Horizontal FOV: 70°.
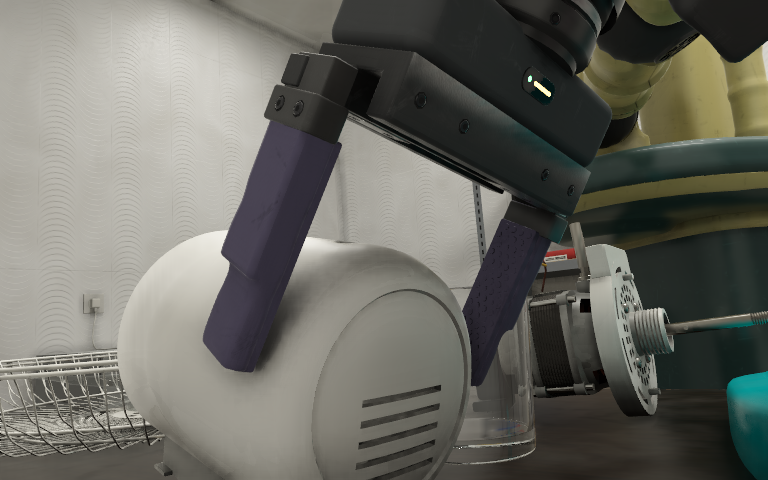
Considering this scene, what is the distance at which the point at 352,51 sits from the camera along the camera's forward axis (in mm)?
169

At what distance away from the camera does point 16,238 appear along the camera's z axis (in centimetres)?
218.9

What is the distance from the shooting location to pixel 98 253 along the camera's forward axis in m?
2.429

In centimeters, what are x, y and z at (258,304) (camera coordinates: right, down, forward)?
(-3.7, 1.9, 16.1)

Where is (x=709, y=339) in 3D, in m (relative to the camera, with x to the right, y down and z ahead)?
(0.427, 0.131, 0.724)

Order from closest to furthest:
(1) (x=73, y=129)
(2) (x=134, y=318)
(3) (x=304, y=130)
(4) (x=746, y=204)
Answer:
(3) (x=304, y=130) → (2) (x=134, y=318) → (4) (x=746, y=204) → (1) (x=73, y=129)

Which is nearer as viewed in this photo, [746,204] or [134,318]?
[134,318]

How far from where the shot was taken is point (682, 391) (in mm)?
472

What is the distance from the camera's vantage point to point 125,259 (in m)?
2.519

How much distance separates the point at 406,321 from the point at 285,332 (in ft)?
0.147

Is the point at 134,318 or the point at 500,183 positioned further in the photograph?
the point at 134,318

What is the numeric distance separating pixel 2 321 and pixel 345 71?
246.0cm

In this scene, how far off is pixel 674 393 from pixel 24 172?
98.52 inches

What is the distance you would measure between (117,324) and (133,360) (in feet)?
8.135

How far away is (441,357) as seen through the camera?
0.209 m

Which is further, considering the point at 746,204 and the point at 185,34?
the point at 185,34

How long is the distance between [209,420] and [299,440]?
0.039 meters

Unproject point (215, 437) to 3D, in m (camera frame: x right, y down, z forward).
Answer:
(-0.057, 0.067, 0.187)

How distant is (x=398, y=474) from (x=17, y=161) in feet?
8.377

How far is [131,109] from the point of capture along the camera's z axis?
2652mm

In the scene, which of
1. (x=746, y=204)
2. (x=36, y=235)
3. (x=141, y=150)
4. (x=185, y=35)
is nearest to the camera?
(x=746, y=204)

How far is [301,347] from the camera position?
0.171 metres

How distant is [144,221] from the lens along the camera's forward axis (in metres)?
2.618
